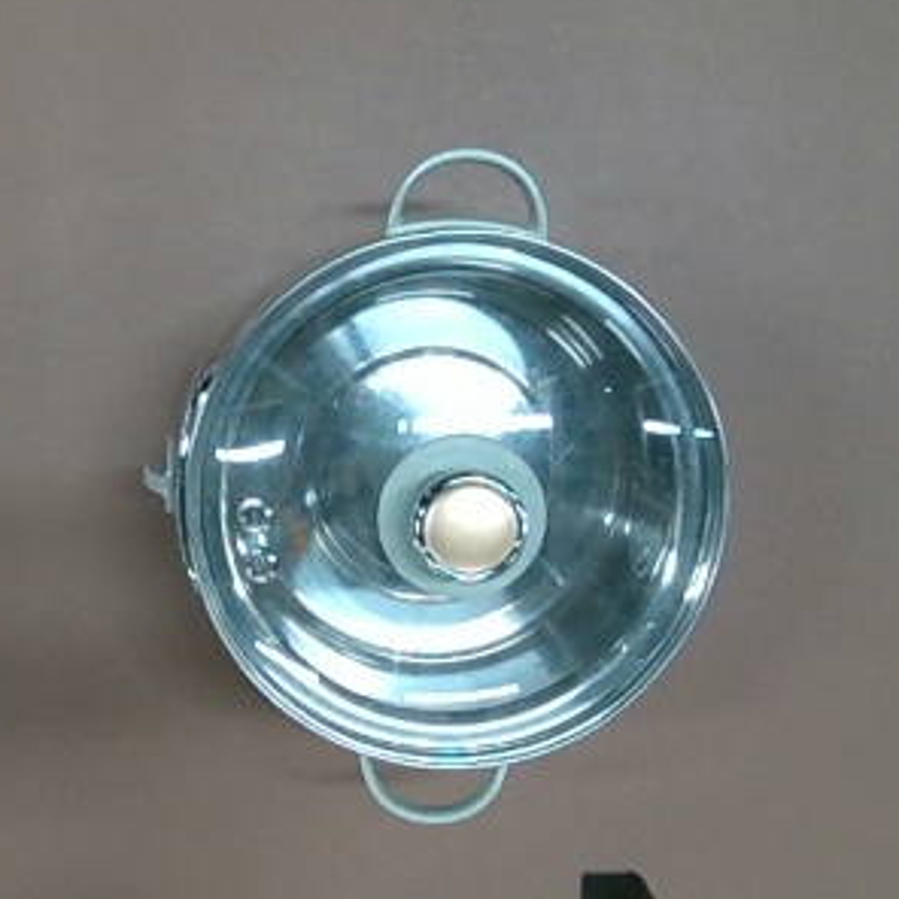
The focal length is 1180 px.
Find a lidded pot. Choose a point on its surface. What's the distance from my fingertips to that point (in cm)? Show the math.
Where the fingertips would meet: at (237, 897), depth ≈ 16.4 cm
Lidded pot: at (454, 523), depth ≈ 46.8 cm
Ahead = object depth - fingertip depth = 46.8 - 16.4 = 30.4 cm
Right of the fingertips ≈ 6.6 cm
Down from the fingertips ≈ -3.8 cm
Distance = sqrt(ahead^2 + right^2 + down^2) = sqrt(30.4^2 + 6.6^2 + (-3.8)^2) = 31.3 cm
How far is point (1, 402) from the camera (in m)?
0.646
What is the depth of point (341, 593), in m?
0.581
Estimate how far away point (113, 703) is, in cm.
66.9
